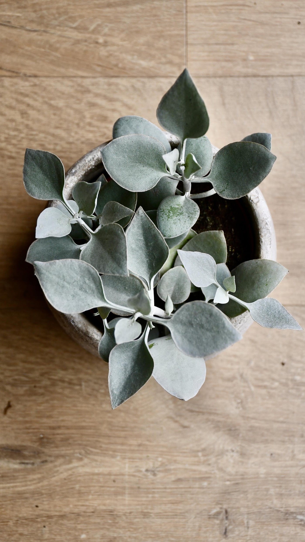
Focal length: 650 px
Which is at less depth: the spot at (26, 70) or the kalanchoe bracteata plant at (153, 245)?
The kalanchoe bracteata plant at (153, 245).
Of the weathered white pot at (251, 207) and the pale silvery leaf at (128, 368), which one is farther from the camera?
The weathered white pot is farther.
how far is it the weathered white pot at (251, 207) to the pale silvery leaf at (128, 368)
Just about 0.137 metres.
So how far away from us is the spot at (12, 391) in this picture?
The spot at (12, 391) sits about 0.528 metres away.
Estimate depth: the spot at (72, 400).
Roughly 0.526 metres from the viewpoint.
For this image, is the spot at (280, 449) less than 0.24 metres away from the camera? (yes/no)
No
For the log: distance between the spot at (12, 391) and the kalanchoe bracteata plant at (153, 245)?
Roughly 0.238 metres.
